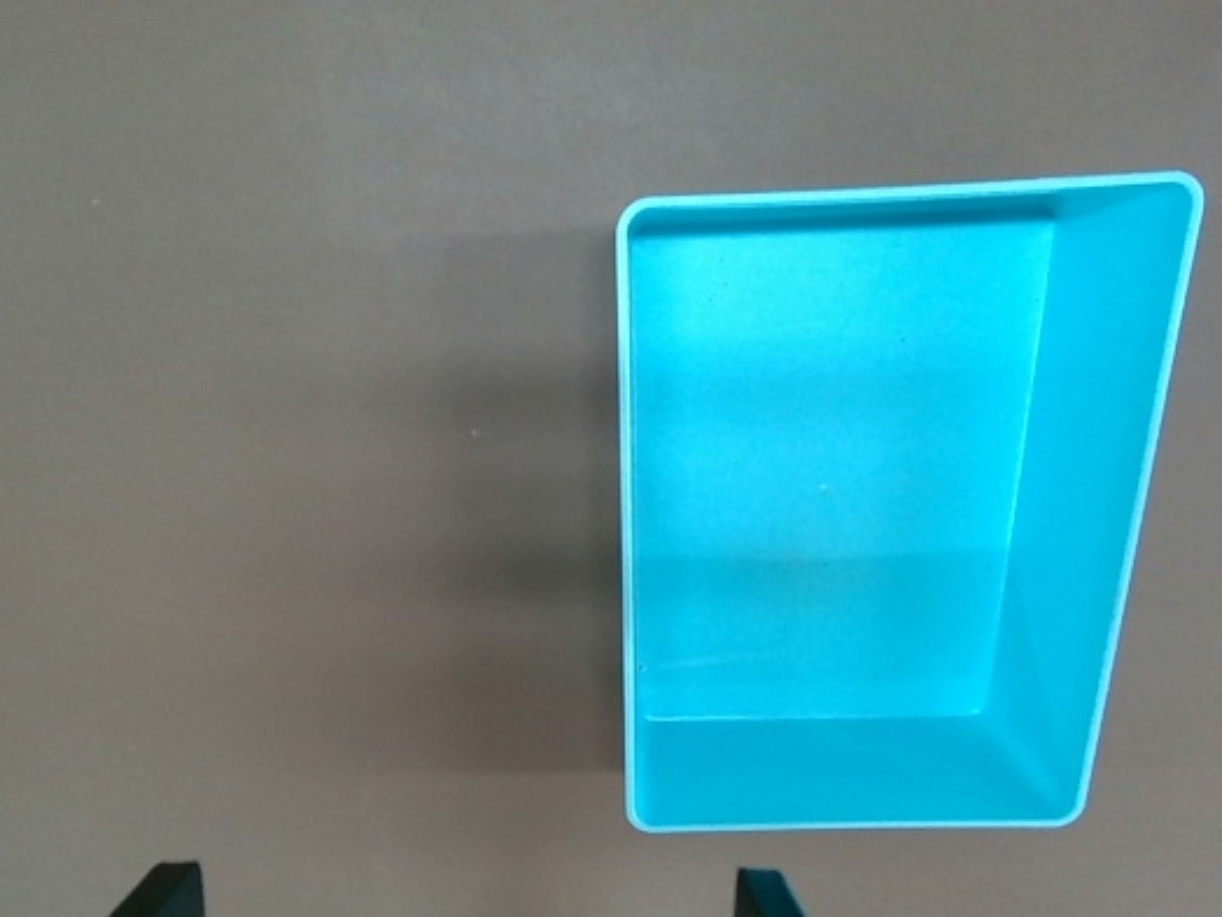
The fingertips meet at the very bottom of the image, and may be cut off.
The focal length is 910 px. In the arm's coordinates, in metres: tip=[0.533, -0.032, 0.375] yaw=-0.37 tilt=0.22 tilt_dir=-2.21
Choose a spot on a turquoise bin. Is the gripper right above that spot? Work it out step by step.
Turquoise bin: at (892, 395)
Spot straight below the gripper: (548, 456)
Offset right in the image ≈ 0.192 m
Offset up in the image ≈ 0.034 m
Image right, in the arm's axes = (cos(yaw), sin(yaw)) = (cos(-0.37), sin(-0.37)) = (0.932, -0.362)
Image up, in the arm's axes = (-sin(yaw), cos(yaw)) = (0.362, 0.932)
Move = offset right · image right + offset up · image up = 0.192 · (0.932, -0.362) + 0.034 · (0.362, 0.932) = (0.191, -0.038) m
Goal = tip + move = (0.533, -0.032) + (0.191, -0.038) = (0.724, -0.070) m
Distance to move = √(0.191² + (-0.038)²) = 0.195 m
Lined up (within 0.02 m)? 0.195 ≥ 0.02, so no
